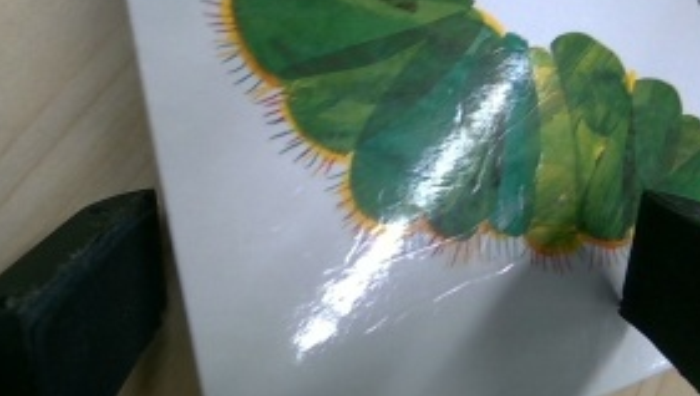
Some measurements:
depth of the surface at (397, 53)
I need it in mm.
88 millimetres
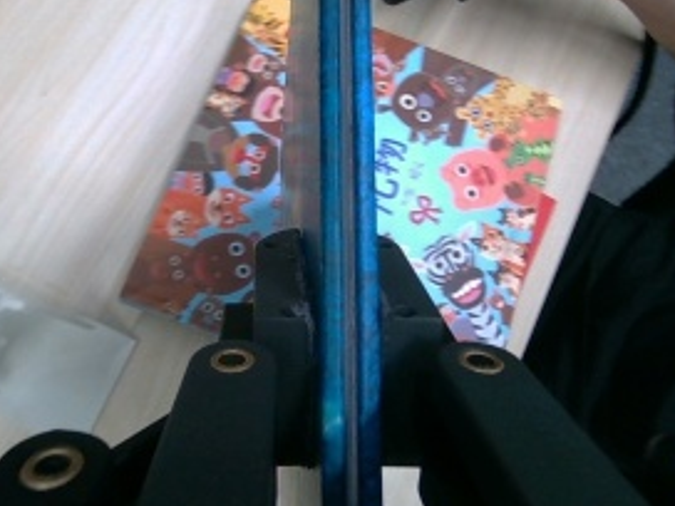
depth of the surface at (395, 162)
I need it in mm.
402 millimetres
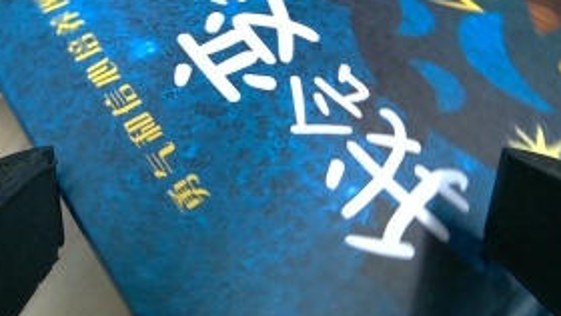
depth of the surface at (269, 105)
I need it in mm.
97 millimetres
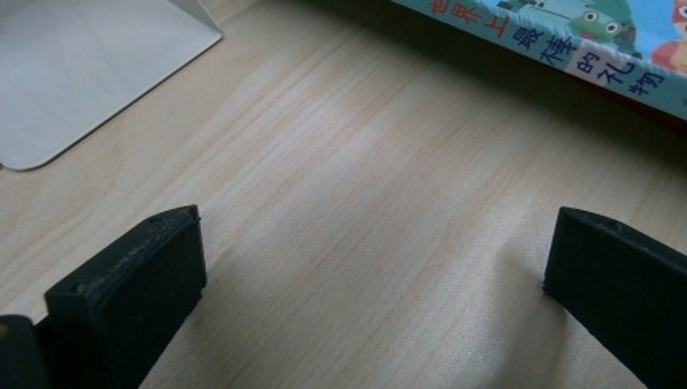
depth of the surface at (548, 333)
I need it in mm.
89 millimetres
